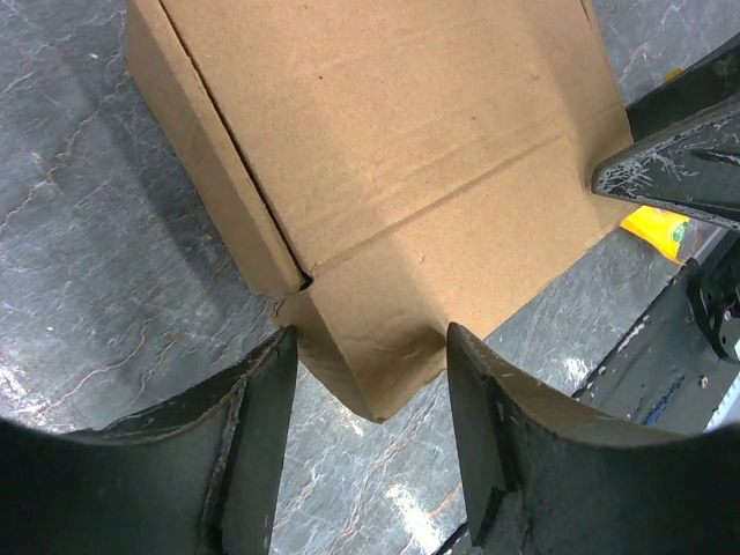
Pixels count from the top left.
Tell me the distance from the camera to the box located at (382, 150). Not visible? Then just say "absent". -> approximately 6 inches
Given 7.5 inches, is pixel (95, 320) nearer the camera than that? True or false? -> true
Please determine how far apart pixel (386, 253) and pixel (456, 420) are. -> approximately 2 inches
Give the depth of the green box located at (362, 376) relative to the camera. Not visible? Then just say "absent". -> absent
